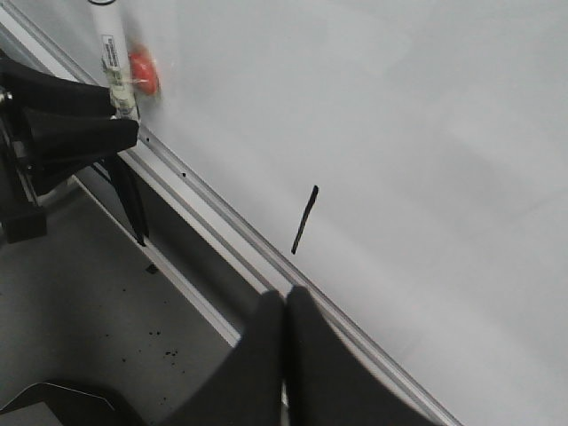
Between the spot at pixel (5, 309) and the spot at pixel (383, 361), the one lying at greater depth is the spot at pixel (5, 309).
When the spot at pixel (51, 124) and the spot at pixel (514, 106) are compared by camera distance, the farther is the spot at pixel (51, 124).
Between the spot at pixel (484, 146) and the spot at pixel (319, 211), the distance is 110mm.
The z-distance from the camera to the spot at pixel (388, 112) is 167mm.
